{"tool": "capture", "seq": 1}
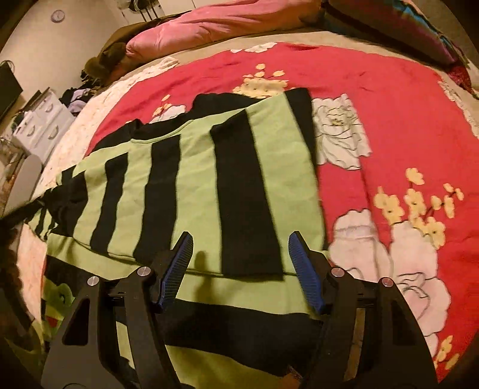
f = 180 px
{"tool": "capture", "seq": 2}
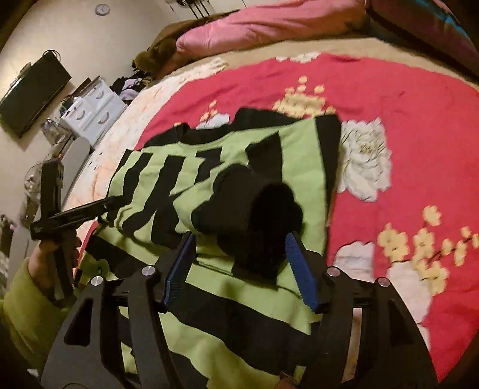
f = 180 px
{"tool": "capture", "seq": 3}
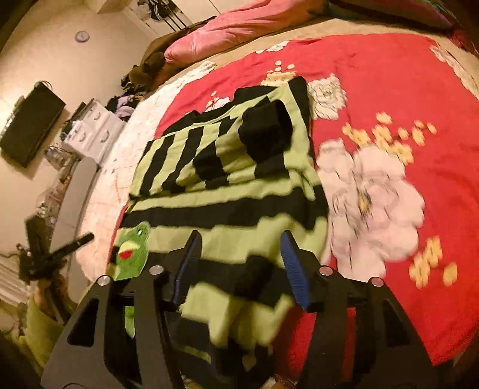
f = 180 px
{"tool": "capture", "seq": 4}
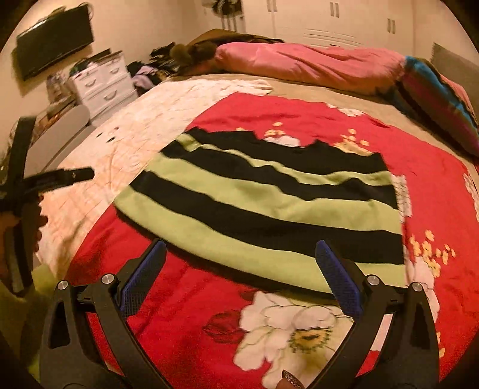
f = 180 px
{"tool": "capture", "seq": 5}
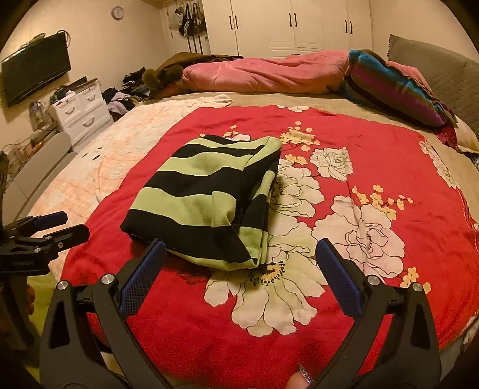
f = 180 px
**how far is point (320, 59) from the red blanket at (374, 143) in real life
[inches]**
Approx. 22.0 inches

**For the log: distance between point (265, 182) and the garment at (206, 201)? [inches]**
Approx. 3.1 inches

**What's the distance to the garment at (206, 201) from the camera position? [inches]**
Approx. 8.8 inches

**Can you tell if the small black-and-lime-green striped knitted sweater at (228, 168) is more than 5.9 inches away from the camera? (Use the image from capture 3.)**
Yes

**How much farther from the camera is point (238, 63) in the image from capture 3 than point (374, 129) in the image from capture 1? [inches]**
11.2 inches

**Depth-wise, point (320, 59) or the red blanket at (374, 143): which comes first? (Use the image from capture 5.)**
The red blanket at (374, 143)

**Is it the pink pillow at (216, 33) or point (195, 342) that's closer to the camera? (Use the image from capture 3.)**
Point (195, 342)

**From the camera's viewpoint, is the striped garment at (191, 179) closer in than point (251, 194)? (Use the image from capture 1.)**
No

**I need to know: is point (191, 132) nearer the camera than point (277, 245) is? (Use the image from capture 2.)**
No

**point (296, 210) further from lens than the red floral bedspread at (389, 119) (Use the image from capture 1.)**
No

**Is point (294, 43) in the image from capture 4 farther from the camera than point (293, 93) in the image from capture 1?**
Yes

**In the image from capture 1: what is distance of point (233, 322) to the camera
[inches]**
Approx. 4.0 inches

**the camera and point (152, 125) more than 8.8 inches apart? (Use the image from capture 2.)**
Yes

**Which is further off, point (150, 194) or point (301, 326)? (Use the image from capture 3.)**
Point (150, 194)

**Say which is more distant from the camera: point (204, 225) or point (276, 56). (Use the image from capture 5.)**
Point (276, 56)

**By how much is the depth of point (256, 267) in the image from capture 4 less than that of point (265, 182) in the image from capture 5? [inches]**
2.3 inches

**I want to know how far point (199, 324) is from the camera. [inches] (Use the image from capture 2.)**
Approx. 5.4 inches

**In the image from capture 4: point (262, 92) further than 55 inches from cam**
No

